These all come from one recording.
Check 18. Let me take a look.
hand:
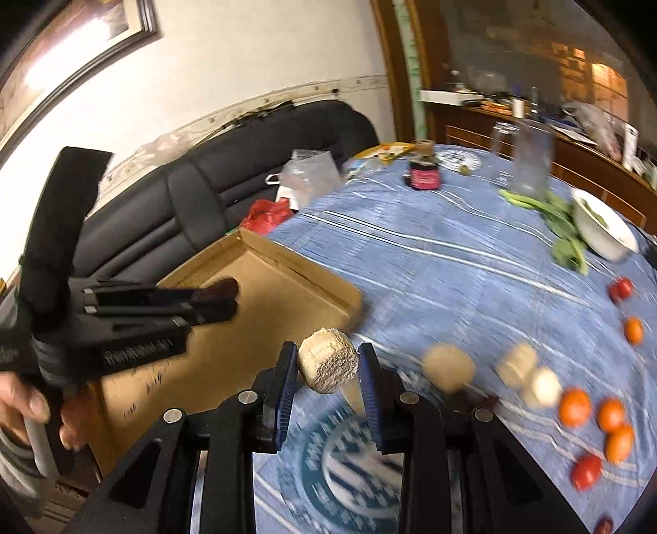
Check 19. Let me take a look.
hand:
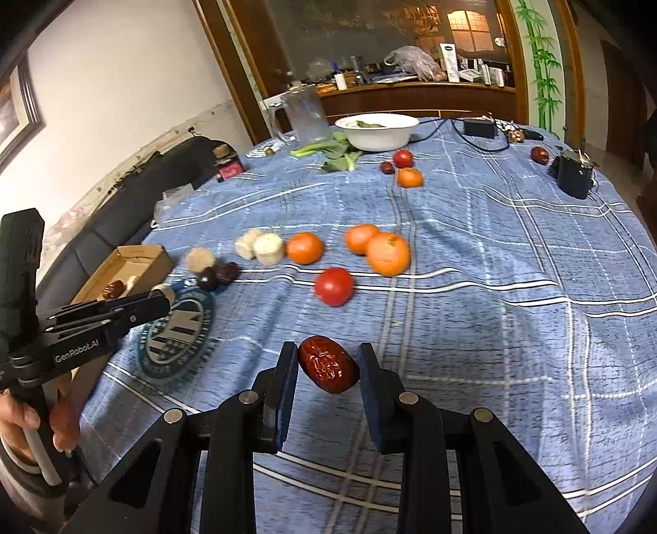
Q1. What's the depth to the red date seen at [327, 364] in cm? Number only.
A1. 10.9

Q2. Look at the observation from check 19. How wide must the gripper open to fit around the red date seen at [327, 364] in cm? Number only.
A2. 2.1

